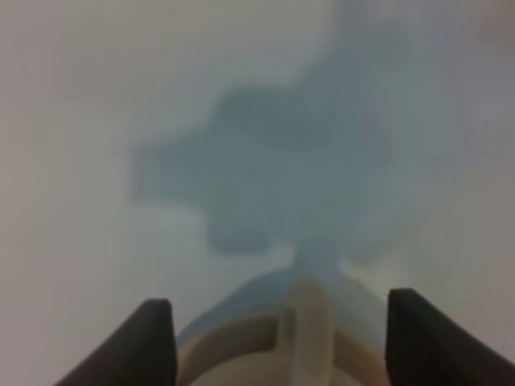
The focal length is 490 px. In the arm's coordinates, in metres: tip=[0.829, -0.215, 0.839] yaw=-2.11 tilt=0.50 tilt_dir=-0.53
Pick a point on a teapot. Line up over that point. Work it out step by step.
Teapot: at (233, 354)
Spot straight below the gripper: (258, 285)
Gap right in the picture ~ -0.010 m
Gap up in the picture ~ -0.027 m
Picture right, in the arm's axes = (cos(yaw), sin(yaw)) = (cos(-2.11), sin(-2.11)) = (-0.513, -0.858)
Picture up, in the arm's axes = (-sin(yaw), cos(yaw)) = (0.858, -0.513)
Move = gap right * picture right + gap up * picture up = -0.010 * (-0.513, -0.858) + (-0.027) * (0.858, -0.513) = (-0.018, 0.022) m
New position = tip + move = (0.829, -0.215) + (-0.018, 0.022) = (0.811, -0.193) m
Distance to move = sqrt((-0.018)**2 + 0.022**2) = 0.028 m
Lined up before moving (within 0.02 m)? 0.028 >= 0.02, so no
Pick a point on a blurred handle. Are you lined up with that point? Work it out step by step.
Blurred handle: at (310, 318)
Spot straight below the gripper: (258, 285)
Gap right in the picture ~ 0.022 m
Gap up in the picture ~ -0.013 m
Picture right, in the arm's axes = (cos(yaw), sin(yaw)) = (cos(-2.11), sin(-2.11)) = (-0.513, -0.858)
Picture up, in the arm's axes = (-sin(yaw), cos(yaw)) = (0.858, -0.513)
Move = gap right * picture right + gap up * picture up = 0.022 * (-0.513, -0.858) + (-0.013) * (0.858, -0.513) = (-0.022, -0.012) m
New position = tip + move = (0.829, -0.215) + (-0.022, -0.012) = (0.807, -0.227) m
Distance to move = sqrt((-0.022)**2 + (-0.012)**2) = 0.025 m
Lined up (within 0.02 m)? 0.025 >= 0.02, so no
